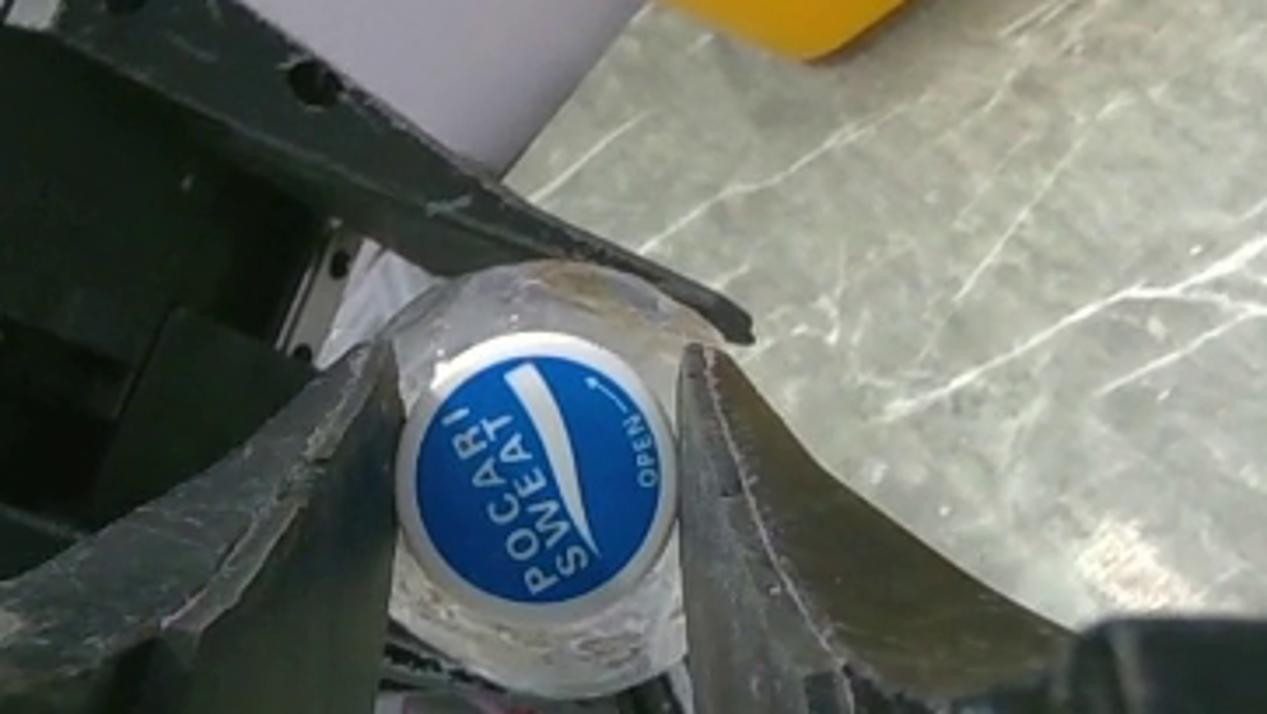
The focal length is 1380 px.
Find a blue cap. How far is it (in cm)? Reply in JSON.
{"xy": [540, 453], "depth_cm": 14.0}
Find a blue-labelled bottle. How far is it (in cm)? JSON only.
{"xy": [533, 365], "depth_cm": 14.0}
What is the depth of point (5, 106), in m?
0.207
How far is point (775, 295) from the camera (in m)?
0.601
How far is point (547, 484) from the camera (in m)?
0.140
